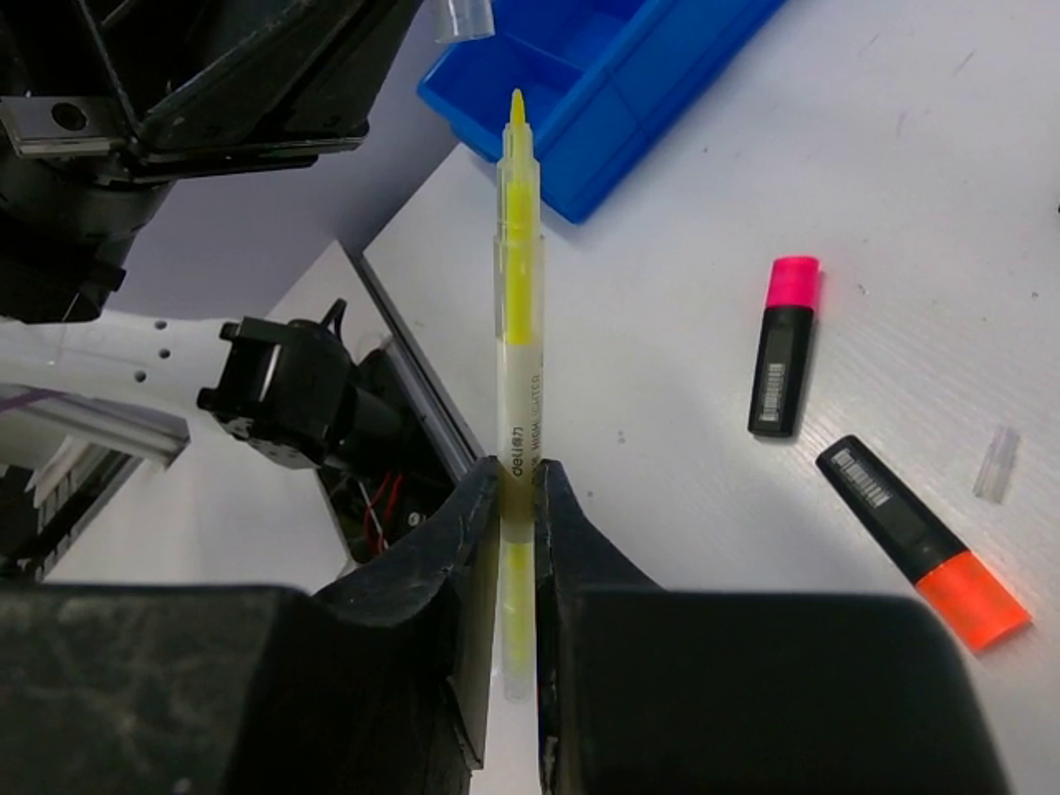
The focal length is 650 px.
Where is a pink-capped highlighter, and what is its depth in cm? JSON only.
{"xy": [785, 338], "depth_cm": 35.1}
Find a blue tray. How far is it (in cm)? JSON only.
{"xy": [605, 70], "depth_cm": 42.9}
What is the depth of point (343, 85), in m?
0.14
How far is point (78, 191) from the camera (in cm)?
20.1
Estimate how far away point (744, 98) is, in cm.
45.8
